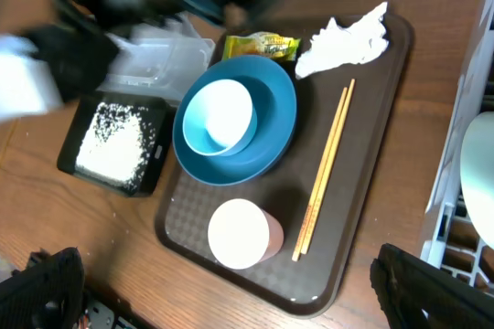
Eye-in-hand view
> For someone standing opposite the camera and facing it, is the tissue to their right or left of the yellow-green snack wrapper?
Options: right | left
left
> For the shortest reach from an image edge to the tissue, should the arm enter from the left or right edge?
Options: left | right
right
